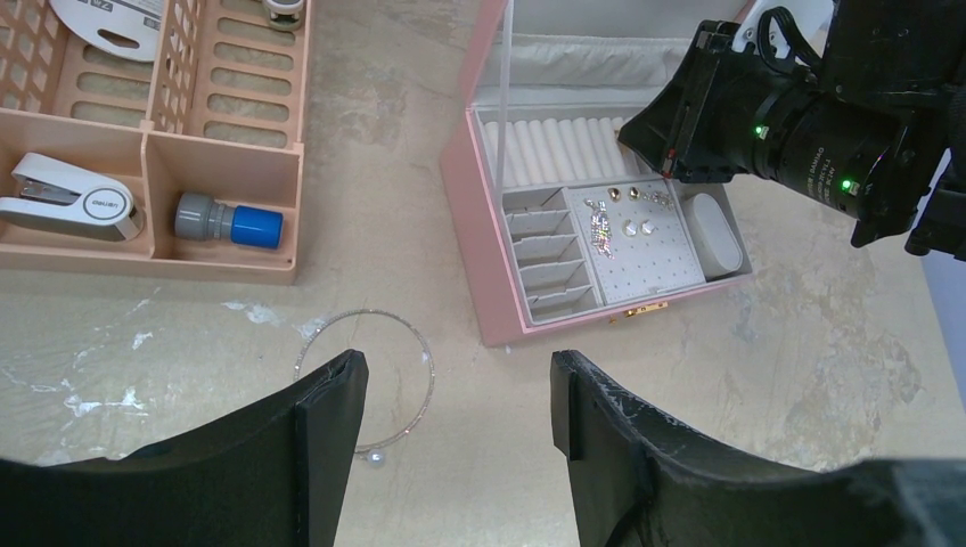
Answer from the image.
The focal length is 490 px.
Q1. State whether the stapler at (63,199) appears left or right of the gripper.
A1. It's left for the stapler at (63,199).

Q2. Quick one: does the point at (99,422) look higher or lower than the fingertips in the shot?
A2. In the shot, the point at (99,422) appears lower than the fingertips.

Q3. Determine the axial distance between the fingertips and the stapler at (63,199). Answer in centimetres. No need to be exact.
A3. 14 cm or so.

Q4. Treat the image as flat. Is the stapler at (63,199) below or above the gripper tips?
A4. The stapler at (63,199) appears above the gripper tips in the image.

